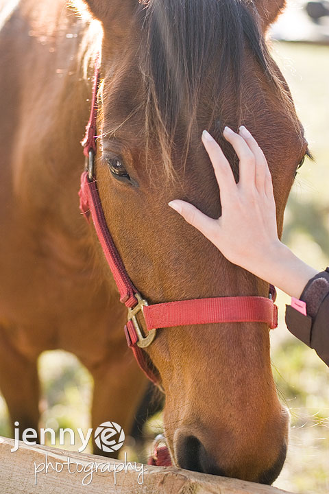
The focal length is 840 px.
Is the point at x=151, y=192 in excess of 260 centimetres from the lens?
no

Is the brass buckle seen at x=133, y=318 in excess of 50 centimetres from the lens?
yes

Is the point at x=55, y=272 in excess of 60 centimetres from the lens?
yes

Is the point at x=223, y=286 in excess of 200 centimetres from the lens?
no

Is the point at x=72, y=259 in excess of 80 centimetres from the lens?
yes

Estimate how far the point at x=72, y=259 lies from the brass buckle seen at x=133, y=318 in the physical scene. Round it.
around 0.37 metres

